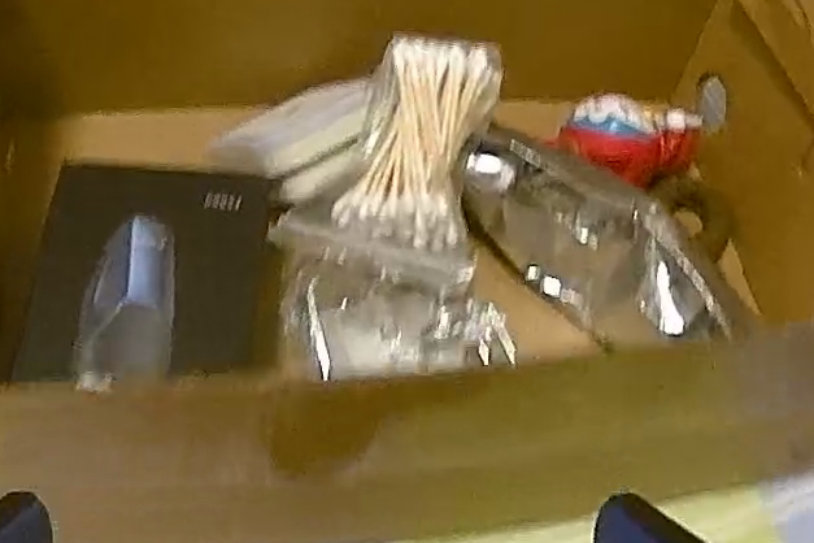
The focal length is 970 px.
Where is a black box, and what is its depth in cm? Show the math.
Pixel: (153, 264)
Edges: (36, 272), (268, 282)
Size in pixels = √((268 − 36)² + (282 − 272)²) = 232 px
True size ≈ 8.0 cm
Distance = focal length × true size ÷ size in pixels = 970 × 8.0 ÷ 232 = 33.4 cm
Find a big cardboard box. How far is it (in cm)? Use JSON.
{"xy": [109, 18], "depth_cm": 37.9}
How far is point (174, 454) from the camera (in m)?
0.233
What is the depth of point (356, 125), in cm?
35.6
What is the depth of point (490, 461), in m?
0.267
